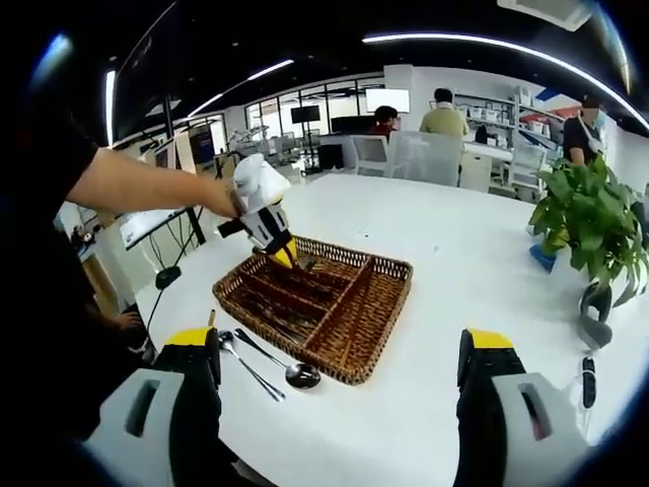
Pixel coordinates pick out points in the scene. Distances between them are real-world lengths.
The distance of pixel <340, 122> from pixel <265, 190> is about 5090 mm.
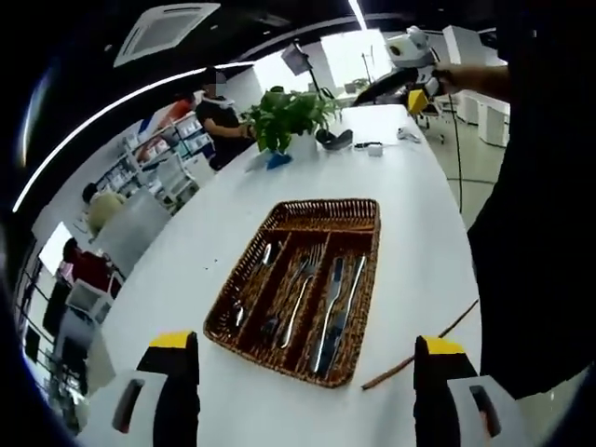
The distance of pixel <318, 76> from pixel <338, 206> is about 5522 mm.
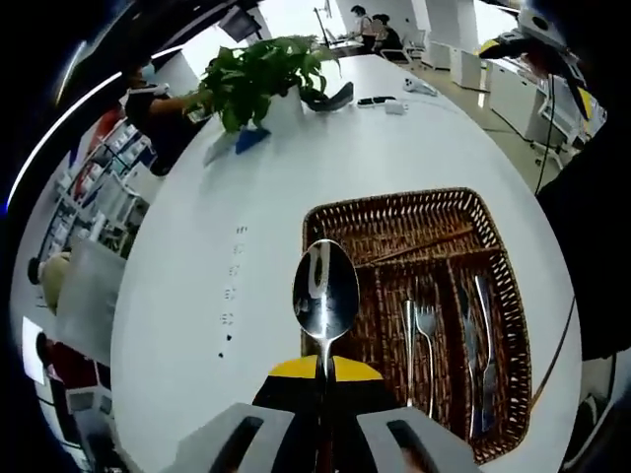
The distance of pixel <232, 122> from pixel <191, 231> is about 286 mm.
